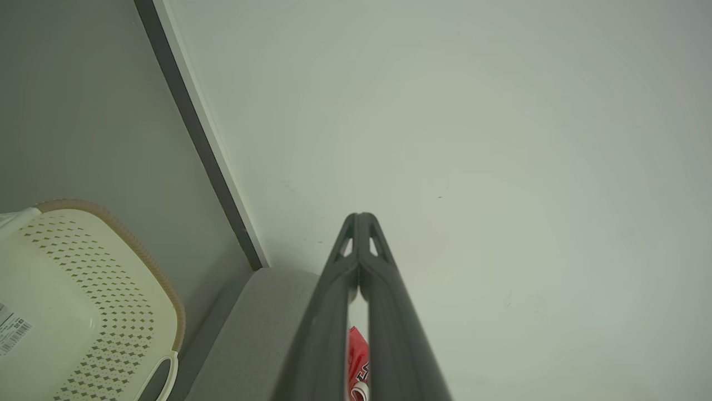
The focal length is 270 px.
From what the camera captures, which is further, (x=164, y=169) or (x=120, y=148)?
(x=164, y=169)

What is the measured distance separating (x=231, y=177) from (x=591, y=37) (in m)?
0.765

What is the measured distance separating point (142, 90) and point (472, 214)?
74.4cm

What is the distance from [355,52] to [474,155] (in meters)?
0.311

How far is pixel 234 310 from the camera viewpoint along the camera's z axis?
646mm

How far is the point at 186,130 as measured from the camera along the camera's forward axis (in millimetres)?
616

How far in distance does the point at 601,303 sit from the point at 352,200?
0.727 m

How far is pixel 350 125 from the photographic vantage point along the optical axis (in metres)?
0.589

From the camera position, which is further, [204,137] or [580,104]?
[204,137]

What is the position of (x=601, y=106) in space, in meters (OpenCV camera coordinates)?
(0.428, -0.188, 0.453)

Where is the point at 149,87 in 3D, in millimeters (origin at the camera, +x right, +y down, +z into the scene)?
(-433, -260, 532)

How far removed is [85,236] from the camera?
0.304m

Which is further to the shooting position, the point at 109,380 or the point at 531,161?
the point at 531,161

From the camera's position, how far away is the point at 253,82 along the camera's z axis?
0.543 meters

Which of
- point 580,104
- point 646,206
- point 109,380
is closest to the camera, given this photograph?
point 109,380

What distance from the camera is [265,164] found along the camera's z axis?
0.643 metres

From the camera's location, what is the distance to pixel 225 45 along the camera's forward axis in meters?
0.506

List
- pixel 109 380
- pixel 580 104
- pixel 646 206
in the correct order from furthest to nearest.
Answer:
pixel 646 206 > pixel 580 104 > pixel 109 380

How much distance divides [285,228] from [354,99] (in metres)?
0.393

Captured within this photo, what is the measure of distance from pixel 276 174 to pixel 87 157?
1.134 ft

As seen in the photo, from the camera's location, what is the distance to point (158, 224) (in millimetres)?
558

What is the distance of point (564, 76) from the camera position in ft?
1.456

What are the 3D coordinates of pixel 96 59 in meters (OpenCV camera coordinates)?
(-0.458, -0.266, 0.433)
